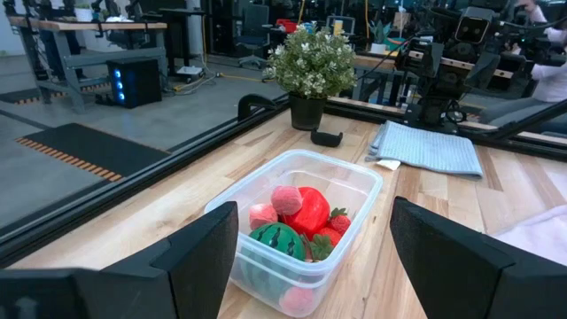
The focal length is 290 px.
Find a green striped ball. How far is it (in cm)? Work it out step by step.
Location: (279, 239)
Opposite edges: (259, 226), (305, 249)
Apparent span = √((305 - 259)² + (249 - 226)²) = 51 px
Physical span ≈ 4.7 cm
Distance from the camera = focal length · physical span / apparent span = 290 · 4.7 / 51 = 26.7 cm
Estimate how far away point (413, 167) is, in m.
0.532
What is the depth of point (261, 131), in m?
0.628
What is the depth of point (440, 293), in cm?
7.6
